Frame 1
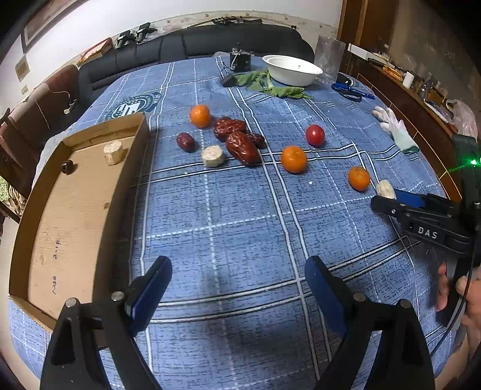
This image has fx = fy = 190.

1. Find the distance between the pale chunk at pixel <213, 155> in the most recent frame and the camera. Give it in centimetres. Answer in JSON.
{"value_cm": 20.2}
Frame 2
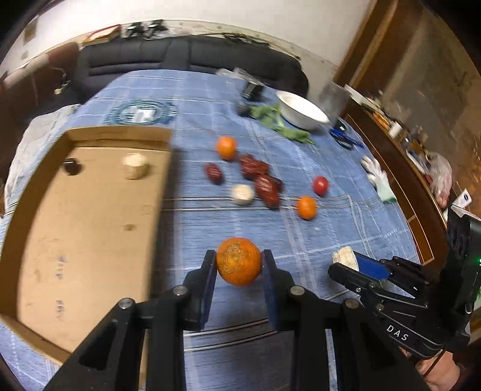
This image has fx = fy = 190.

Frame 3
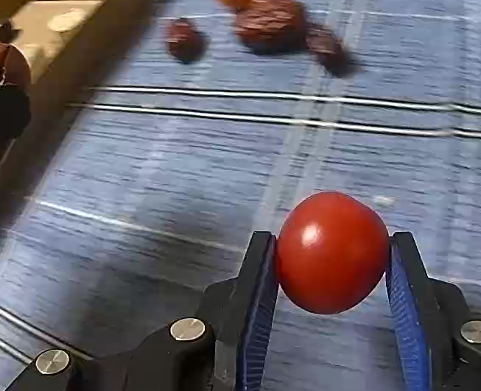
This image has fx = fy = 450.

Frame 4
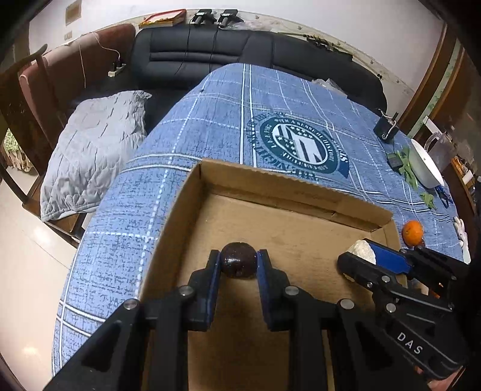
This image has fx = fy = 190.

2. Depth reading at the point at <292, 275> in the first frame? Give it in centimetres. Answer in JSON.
{"value_cm": 14.9}
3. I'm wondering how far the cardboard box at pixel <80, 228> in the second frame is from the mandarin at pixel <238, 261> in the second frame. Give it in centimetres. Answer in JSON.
{"value_cm": 18.1}
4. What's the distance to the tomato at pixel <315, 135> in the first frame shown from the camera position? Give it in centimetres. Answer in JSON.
{"value_cm": 22.2}
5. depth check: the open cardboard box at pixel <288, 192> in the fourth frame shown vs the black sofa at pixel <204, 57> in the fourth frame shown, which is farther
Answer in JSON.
{"value": "black sofa"}
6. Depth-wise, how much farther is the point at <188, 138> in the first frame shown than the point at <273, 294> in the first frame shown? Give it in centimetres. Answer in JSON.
{"value_cm": 7.7}
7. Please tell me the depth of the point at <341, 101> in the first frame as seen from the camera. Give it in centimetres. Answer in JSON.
{"value_cm": 32.6}
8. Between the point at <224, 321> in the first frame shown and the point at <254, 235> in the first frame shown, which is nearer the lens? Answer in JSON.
{"value": "point at <224, 321> in the first frame shown"}
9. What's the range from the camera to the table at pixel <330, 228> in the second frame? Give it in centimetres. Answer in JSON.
{"value_cm": 25.6}
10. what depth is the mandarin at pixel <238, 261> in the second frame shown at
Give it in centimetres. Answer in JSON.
{"value_cm": 10.3}
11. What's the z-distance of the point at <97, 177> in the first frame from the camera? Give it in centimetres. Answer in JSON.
{"value_cm": 20.0}
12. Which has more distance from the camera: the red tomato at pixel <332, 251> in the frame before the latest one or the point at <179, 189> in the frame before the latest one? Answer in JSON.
{"value": "point at <179, 189> in the frame before the latest one"}
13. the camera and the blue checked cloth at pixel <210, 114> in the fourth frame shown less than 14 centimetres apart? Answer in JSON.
{"value": false}
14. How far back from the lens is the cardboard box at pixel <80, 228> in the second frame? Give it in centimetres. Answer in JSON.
{"value_cm": 15.0}
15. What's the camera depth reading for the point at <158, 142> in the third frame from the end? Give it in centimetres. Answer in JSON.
{"value_cm": 23.9}
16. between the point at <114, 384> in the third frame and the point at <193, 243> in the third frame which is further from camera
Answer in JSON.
{"value": "point at <193, 243> in the third frame"}
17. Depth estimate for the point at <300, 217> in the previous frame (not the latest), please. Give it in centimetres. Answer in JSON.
{"value_cm": 11.6}
